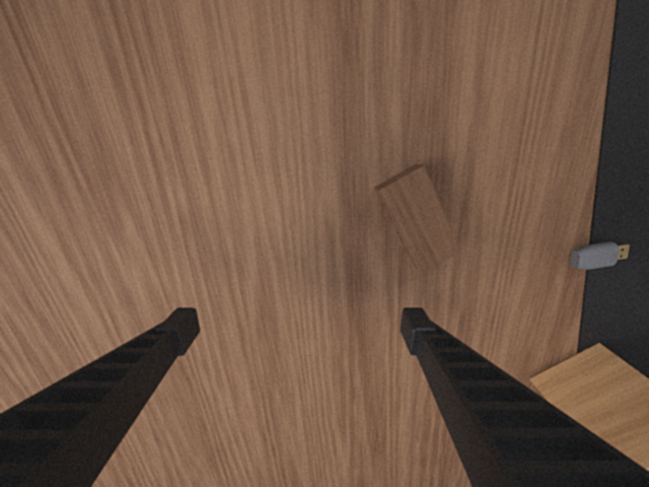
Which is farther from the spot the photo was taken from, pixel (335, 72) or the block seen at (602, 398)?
The block seen at (602, 398)
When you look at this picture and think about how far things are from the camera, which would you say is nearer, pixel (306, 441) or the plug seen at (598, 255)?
The plug seen at (598, 255)
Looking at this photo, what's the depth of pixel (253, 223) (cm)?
Around 14.0cm
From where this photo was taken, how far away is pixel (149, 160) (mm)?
Around 130mm
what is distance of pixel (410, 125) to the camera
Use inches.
Around 4.7in
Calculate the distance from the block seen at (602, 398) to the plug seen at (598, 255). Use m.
Around 0.078m
